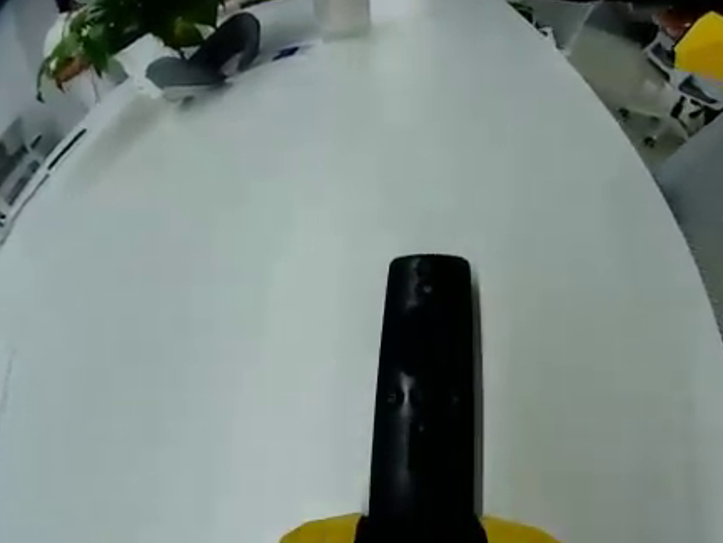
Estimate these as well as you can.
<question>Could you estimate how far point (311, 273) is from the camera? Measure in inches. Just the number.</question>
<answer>7.2</answer>
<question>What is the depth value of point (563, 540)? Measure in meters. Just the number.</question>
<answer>0.088</answer>
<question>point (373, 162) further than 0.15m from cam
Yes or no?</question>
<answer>yes</answer>
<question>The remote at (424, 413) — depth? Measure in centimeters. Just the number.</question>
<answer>10.8</answer>
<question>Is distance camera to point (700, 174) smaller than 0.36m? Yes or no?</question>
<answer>yes</answer>
